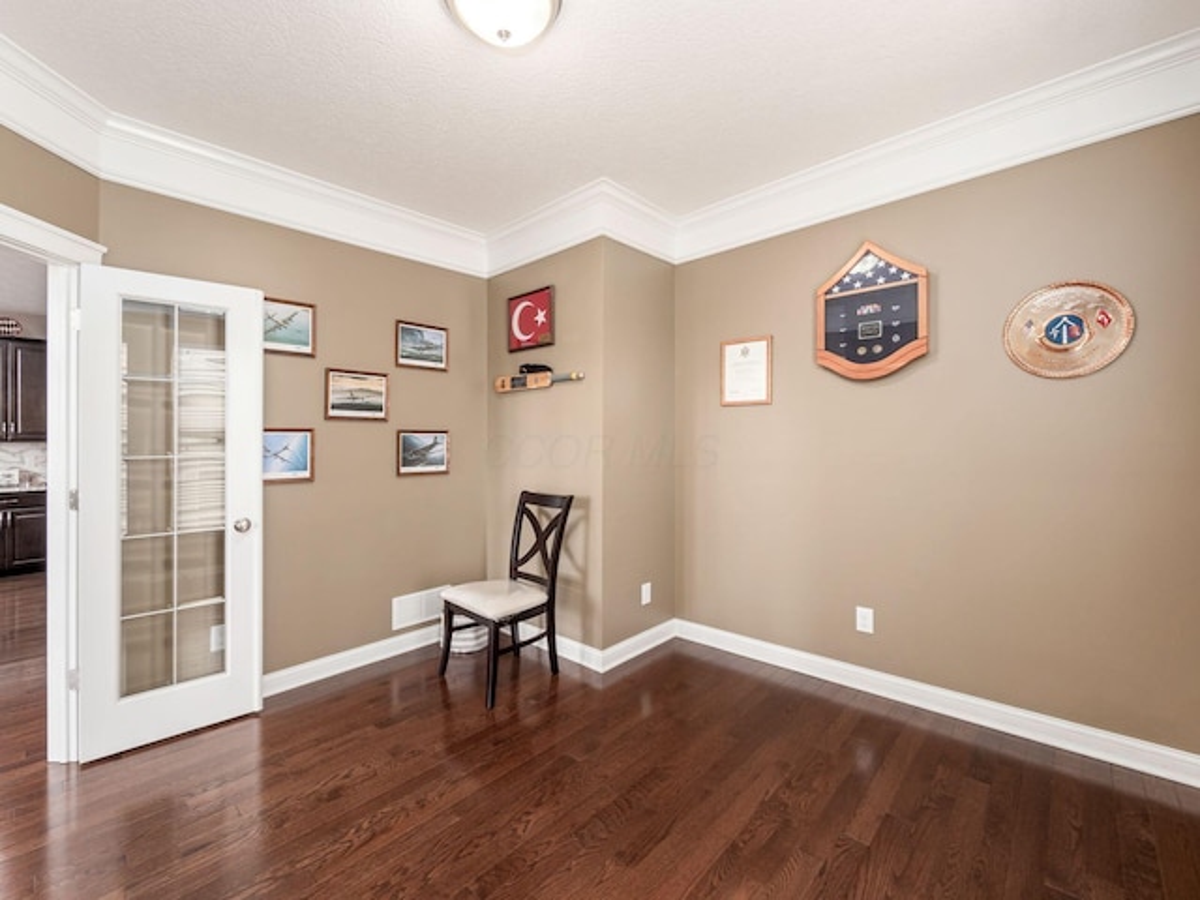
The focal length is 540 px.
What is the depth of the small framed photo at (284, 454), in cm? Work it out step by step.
Endpoints: (287, 428), (287, 480)
Physical span: about 28.8 cm
Span in pixels = 480 - 428 = 52 px
Depth = focal length * physical span / span in pixels = 540 * 28.8 / 52 = 299.1 cm
